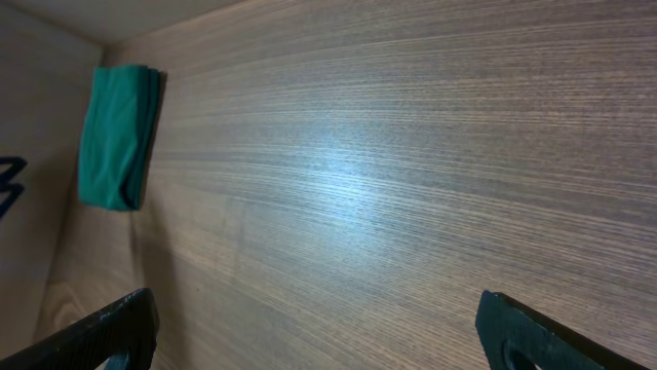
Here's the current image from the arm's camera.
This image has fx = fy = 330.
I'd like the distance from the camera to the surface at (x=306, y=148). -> 36.0cm
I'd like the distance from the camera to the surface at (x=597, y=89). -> 21.6cm
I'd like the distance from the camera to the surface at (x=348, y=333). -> 29.5cm
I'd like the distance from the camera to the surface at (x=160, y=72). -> 60.4cm
